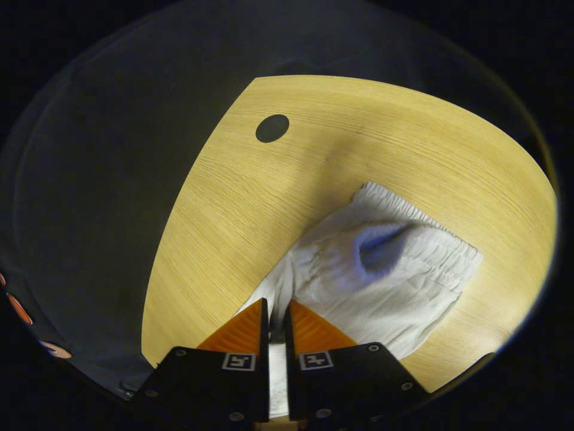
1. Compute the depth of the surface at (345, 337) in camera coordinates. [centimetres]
8.3 cm
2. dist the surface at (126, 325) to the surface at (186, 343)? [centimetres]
31.1 cm
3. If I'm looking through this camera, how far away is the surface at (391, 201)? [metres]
0.165 m
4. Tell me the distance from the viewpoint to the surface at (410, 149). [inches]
6.6 in
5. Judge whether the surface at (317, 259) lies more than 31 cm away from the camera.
no
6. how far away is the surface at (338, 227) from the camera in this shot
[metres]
0.180 m
